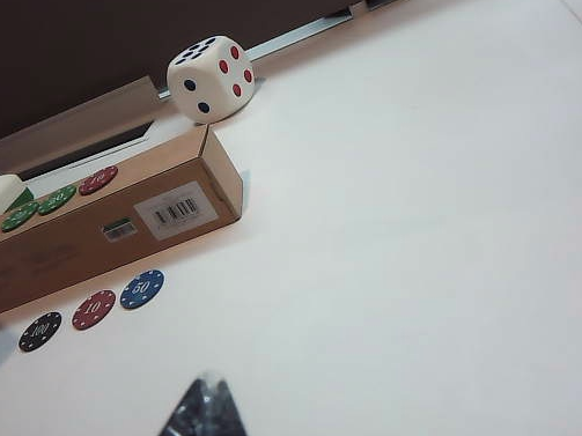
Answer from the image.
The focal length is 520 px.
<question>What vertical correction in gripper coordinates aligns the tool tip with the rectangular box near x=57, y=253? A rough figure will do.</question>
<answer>22 centimetres down.</answer>
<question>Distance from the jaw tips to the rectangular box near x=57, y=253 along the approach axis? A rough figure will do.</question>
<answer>29 centimetres.</answer>
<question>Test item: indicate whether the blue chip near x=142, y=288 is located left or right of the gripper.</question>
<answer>Left.</answer>
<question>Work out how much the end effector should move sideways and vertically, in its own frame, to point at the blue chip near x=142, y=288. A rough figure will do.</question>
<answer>9 centimetres left / 21 centimetres down.</answer>
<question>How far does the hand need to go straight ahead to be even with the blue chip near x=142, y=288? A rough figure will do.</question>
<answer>24 centimetres.</answer>
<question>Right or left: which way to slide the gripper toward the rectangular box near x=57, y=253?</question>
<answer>Left.</answer>
